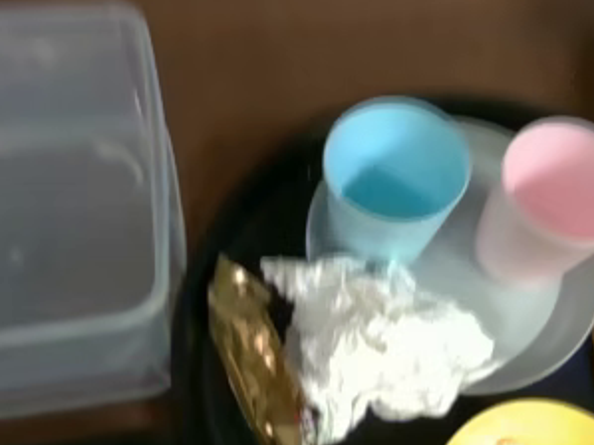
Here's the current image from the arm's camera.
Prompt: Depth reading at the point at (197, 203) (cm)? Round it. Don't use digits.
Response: forty-three centimetres

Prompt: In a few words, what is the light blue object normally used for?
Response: Holding drinks

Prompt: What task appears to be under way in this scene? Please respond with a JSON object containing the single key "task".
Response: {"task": "clearing up used tableware and rubbish"}

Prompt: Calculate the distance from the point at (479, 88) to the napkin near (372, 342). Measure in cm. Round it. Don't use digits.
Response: twenty-five centimetres

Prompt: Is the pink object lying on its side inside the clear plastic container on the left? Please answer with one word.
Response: No

